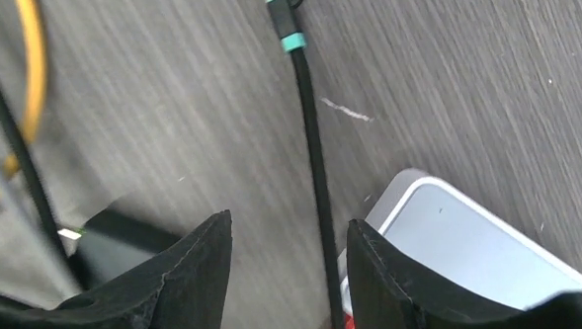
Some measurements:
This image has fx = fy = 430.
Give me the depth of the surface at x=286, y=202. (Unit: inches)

Estimated at 7.8 in.

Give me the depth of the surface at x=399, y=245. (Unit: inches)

Estimated at 7.1 in.

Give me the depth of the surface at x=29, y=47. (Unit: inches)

Estimated at 6.9 in.

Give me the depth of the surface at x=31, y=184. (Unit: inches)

Estimated at 6.5 in.

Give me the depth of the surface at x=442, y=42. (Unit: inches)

Estimated at 7.5 in.

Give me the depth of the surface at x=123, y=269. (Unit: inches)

Estimated at 6.8 in.

